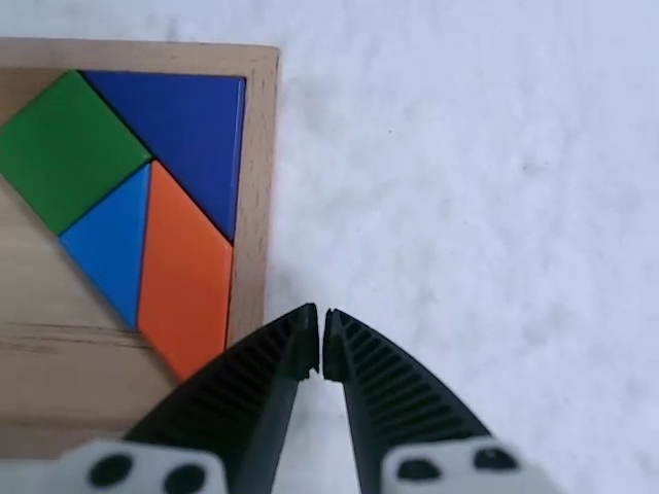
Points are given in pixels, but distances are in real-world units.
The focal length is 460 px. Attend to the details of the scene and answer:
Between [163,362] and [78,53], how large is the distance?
0.103m

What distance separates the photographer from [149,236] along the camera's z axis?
0.142m

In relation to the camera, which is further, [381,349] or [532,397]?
[532,397]

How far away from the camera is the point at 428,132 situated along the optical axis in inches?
5.98

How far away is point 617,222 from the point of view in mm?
150

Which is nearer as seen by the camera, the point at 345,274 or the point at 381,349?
the point at 381,349

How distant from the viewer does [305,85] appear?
0.153 m

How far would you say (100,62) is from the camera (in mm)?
148

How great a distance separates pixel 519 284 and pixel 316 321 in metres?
0.068

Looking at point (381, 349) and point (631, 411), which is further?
point (631, 411)

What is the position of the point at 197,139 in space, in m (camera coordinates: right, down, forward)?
(-0.044, -0.033, 0.144)

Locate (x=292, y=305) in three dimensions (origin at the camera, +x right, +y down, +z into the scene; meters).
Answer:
(-0.015, 0.018, 0.147)

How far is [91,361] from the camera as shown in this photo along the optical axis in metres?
0.143

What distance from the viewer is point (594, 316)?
14.8 centimetres

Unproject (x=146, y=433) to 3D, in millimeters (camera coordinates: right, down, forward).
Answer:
(-34, 33, 82)

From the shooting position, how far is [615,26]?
0.155 metres

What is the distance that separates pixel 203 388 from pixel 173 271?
0.055m

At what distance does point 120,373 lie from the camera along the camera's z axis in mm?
143

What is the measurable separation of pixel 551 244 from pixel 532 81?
5.4cm

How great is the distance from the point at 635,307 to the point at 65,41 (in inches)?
7.96

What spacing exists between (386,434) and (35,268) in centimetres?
12.3
